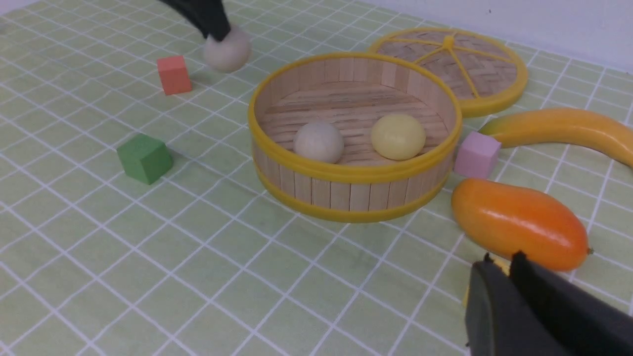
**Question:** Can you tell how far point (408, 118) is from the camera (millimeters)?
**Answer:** approx. 460 millimeters

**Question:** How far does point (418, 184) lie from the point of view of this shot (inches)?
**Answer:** approx. 16.7 inches

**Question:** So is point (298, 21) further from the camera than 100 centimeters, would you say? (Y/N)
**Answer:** N

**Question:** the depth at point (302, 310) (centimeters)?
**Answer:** approx. 36.6 centimeters

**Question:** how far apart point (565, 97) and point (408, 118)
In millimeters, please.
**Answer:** approx. 272 millimeters

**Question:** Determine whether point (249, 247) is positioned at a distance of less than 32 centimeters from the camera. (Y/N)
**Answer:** N

